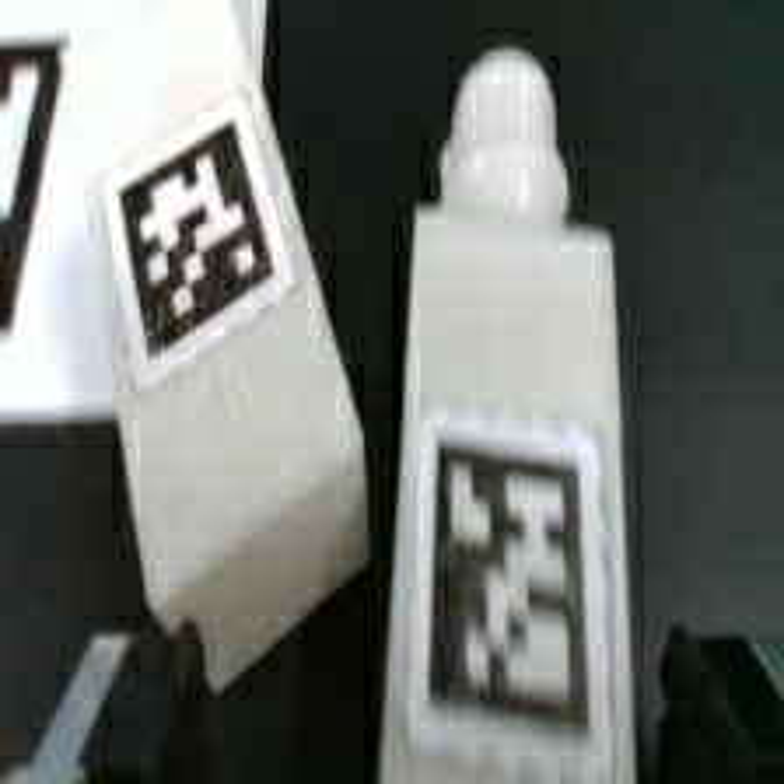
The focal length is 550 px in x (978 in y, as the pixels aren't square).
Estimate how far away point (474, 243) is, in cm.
8.4
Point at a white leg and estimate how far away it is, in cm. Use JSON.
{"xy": [509, 421], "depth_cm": 7.6}
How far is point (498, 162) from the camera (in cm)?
9.5
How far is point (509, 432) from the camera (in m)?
0.08
